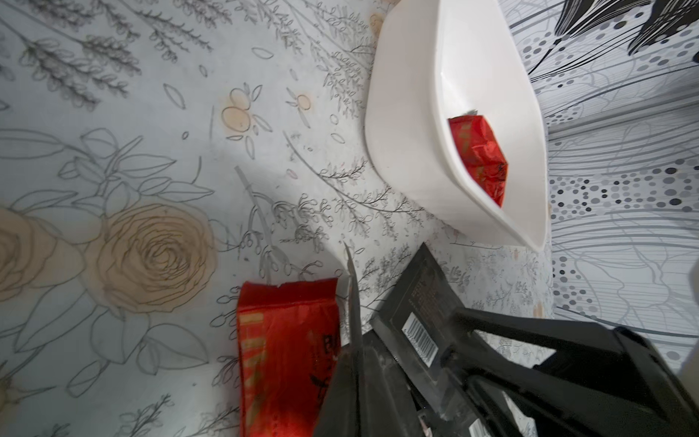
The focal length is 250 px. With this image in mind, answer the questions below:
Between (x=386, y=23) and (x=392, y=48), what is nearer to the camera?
(x=392, y=48)

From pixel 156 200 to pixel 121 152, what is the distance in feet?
0.061

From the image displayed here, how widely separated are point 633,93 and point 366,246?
0.811m

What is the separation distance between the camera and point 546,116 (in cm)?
67.2

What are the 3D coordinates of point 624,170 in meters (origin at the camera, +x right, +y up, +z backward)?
(0.668, 0.109, -0.597)

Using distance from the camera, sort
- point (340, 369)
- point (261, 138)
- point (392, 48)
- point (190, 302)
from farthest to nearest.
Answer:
point (392, 48), point (261, 138), point (190, 302), point (340, 369)

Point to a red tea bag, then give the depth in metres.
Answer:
[479,157], 0.195 metres

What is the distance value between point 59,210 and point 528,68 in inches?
29.18

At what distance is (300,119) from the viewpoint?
144 mm

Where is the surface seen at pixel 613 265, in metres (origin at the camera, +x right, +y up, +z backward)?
(0.621, -0.104, -0.578)

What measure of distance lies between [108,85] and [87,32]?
0.016 metres

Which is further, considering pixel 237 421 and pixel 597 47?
pixel 597 47

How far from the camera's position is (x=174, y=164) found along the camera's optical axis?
10.3cm

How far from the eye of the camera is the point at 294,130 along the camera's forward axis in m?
0.141

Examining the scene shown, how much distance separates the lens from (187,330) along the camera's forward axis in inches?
4.00

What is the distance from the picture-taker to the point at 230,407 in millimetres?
110

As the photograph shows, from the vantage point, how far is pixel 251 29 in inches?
5.04

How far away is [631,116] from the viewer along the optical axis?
600 millimetres
